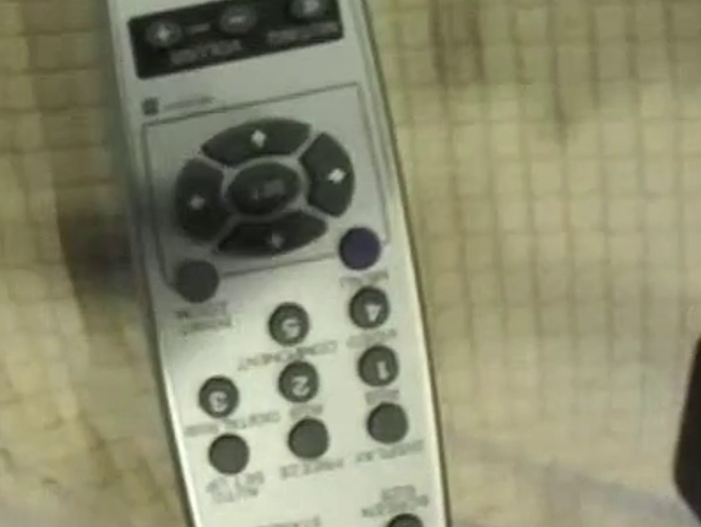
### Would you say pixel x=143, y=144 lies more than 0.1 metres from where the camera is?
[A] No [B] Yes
B

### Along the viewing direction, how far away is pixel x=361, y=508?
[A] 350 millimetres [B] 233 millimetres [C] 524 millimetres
B

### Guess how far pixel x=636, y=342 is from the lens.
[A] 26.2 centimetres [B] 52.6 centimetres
A

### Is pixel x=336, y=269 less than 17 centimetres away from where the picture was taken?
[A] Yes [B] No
B

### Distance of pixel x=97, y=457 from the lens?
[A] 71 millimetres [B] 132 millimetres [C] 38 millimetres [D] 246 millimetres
D

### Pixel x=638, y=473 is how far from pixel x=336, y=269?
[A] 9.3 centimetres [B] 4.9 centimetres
A

